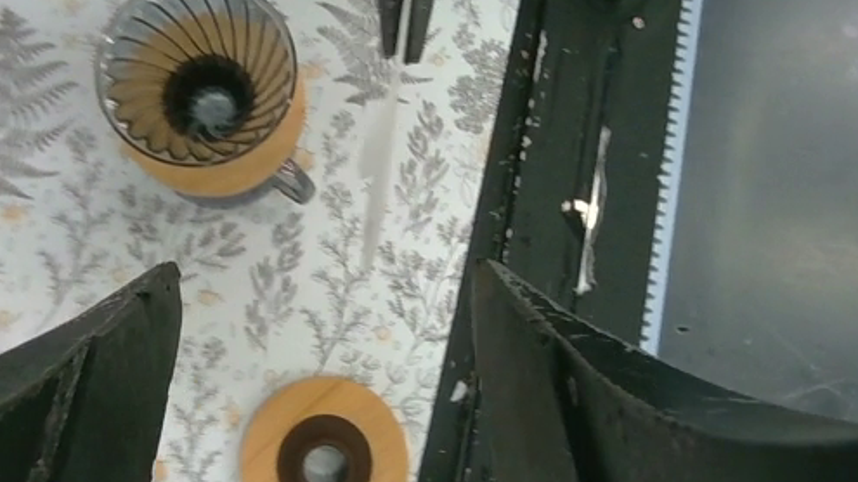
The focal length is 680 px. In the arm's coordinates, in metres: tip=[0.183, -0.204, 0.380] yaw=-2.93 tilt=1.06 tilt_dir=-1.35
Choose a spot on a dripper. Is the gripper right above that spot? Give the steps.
Dripper: pixel (200, 94)
Spot straight below the gripper: (337, 312)
Gap right in the picture ≈ -0.088 m
Gap up in the picture ≈ 0.139 m
Picture right, in the arm's axes = (cos(yaw), sin(yaw)) = (cos(-2.93), sin(-2.93)) = (-0.978, -0.210)
Picture up, in the arm's axes = (-sin(yaw), cos(yaw)) = (0.210, -0.978)
Move = gap right * picture right + gap up * picture up = -0.088 * (-0.978, -0.210) + 0.139 * (0.210, -0.978) = (0.115, -0.117) m
Target = tip + move = (0.183, -0.204) + (0.115, -0.117) = (0.298, -0.321) m
Length of the move = sqrt(0.115^2 + (-0.117)^2) = 0.164 m
Lined up (within 0.02 m)? 0.164 >= 0.02, so no
